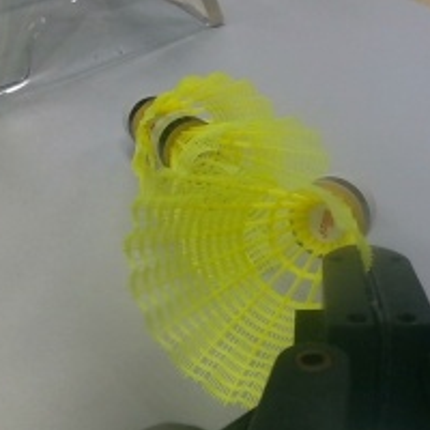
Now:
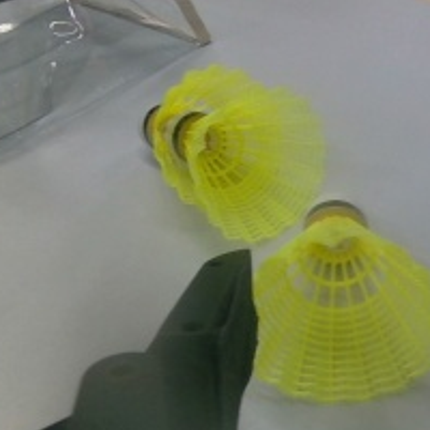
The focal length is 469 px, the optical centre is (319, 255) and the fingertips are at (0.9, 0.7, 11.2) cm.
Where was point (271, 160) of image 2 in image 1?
[264, 181]
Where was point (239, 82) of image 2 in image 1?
[243, 94]
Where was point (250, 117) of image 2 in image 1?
[250, 136]
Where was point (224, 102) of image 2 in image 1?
[224, 109]
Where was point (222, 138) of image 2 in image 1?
[215, 153]
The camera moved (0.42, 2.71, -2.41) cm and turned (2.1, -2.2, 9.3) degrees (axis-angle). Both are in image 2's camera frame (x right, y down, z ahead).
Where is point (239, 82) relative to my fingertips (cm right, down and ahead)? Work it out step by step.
Match in image 1: (243, 94)
Lens distortion: small
With the camera's turn undone = (243, 94) rotated by (-2.1, 2.2, -9.3) degrees = (239, 127)
Disparity in y = 127 − 82 = 45 px
Pixels from centre = 127 − 255 = -128 px
Depth = (focal length × move down − pixels from centre × move ahead) / disparity = (469 × 2.71 − (-128) × (-2.41)) / 45 = (1270.99 − 308.48) / 45 = 962.51 / 45 = 21.4 cm
Right of the camera = (x − centre x) × depth / focal length = (239 − 319) × 21.4 / 469 = -3.7 cm
Down from the camera = (y − centre y) × depth / focal length = (82 − 255) × 21.4 / 469 = -7.9 cm
Offset = (right, down, depth) − fingertips = (-3.7, -7.9, 21.4) − (0.9, 0.7, 11.2) = (-4.6, -8.6, 10.2) cm
Is that point where the fingertips would close? no
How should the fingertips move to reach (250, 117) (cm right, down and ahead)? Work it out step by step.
Match in image 1: (250, 136)
Lens distortion: small
With the camera's turn undone = (250, 136) rotated by (-2.1, 2.2, -9.3) degrees = (252, 166)
Disparity in y = 166 − 117 = 49 px
Pixels from centre = 166 − 255 = -89 px
Depth = (focal length × move down − pixels from centre × move ahead) / disparity = (469 × 2.71 − (-89) × (-2.41)) / 49 = (1270.99 − 214.49) / 49 = 1056.5 / 49 = 21.6 cm
Right of the camera = (x − centre x) × depth / focal length = (250 − 319) × 21.6 / 469 = -3.2 cm
Down from the camera = (y − centre y) × depth / focal length = (117 − 255) × 21.6 / 469 = -6.4 cm
Offset = (right, down, depth) − fingertips = (-3.2, -6.4, 21.6) − (0.9, 0.7, 11.2) = (-4.1, -7.1, 10.4) cm
Is that point where the fingertips would close? no
